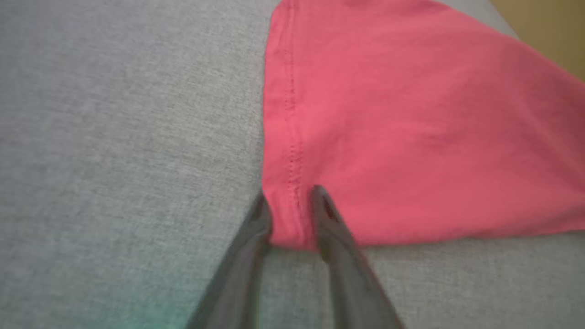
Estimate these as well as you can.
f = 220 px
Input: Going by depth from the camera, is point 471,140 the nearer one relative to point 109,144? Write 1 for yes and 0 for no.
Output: 0
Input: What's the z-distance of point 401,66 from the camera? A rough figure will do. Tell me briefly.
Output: It's about 15 cm away.
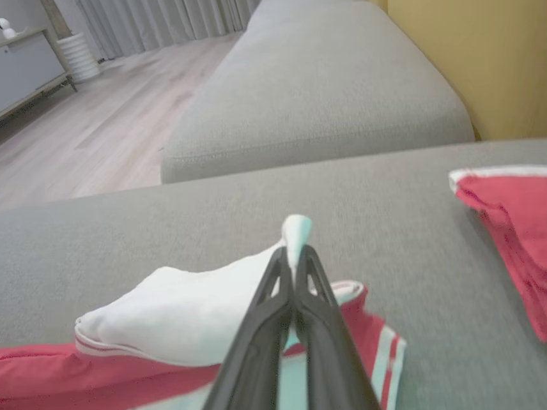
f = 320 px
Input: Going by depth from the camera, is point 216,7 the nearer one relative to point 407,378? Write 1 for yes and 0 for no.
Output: 0
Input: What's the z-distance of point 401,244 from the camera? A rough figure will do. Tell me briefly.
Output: It's about 24 cm away.
